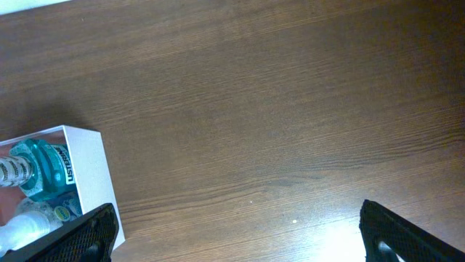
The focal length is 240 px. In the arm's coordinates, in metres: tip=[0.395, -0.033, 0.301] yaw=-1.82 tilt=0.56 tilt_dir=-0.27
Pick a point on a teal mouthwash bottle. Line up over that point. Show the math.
Teal mouthwash bottle: pixel (36, 168)
Where the gripper would land: (229, 174)
Gap right in the image ≈ -0.229 m
Gap up in the image ≈ 0.012 m
Image right, in the arm's axes = (cos(yaw), sin(yaw)) = (cos(-1.82), sin(-1.82)) = (-0.247, -0.969)
Image up, in the arm's axes = (-sin(yaw), cos(yaw)) = (0.969, -0.247)
Move = gap right × image right + gap up × image up = -0.229 × (-0.247, -0.969) + 0.012 × (0.969, -0.247) = (0.068, 0.219) m
Target = tip + move = (0.395, -0.033) + (0.068, 0.219) = (0.463, 0.186) m
Distance to move = √(0.068² + 0.219²) = 0.229 m
Already lined up (within 0.02 m)? 0.229 ≥ 0.02, so no
